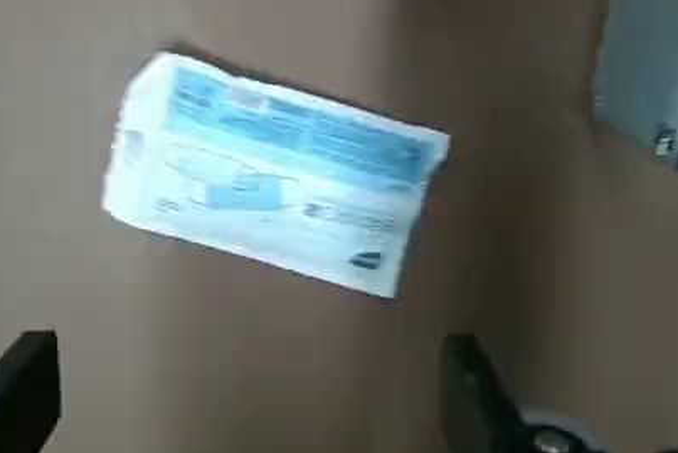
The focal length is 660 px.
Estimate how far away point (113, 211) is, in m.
0.524
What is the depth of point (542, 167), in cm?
51.1
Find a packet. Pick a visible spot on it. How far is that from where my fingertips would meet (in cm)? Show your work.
Where the fingertips would meet: at (254, 342), depth ≈ 15.6 cm
Packet: at (276, 170), depth ≈ 50.0 cm
Forward = object depth − fingertip depth = 50.0 − 15.6 = 34.4 cm
Right of the fingertips ≈ -0.1 cm
Down from the fingertips ≈ -2.0 cm
Straight-line distance = √(forward² + right² + down²) = √(34.4² + (-0.1)² + (-2.0)²) = 34.5 cm
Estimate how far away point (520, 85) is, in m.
0.494
